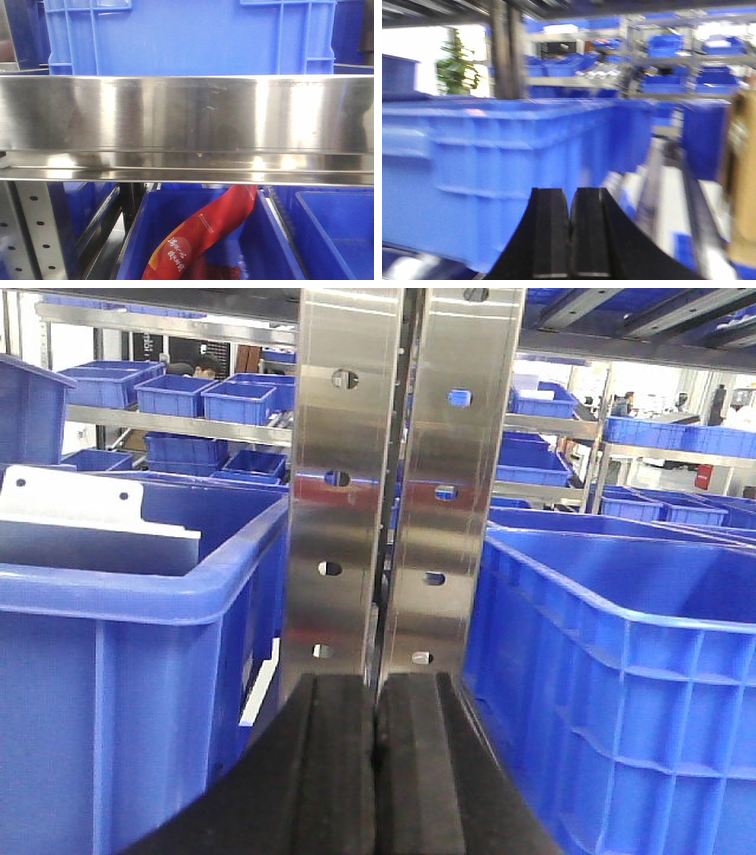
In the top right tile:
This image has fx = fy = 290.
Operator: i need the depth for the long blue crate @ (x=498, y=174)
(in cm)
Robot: 25.2
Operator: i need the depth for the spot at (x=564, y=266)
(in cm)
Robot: 7.3
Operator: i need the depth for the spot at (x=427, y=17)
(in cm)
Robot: 107.9
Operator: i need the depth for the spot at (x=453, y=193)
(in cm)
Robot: 27.3
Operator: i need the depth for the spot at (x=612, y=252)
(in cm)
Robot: 7.7
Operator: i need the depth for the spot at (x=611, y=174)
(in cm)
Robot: 64.3
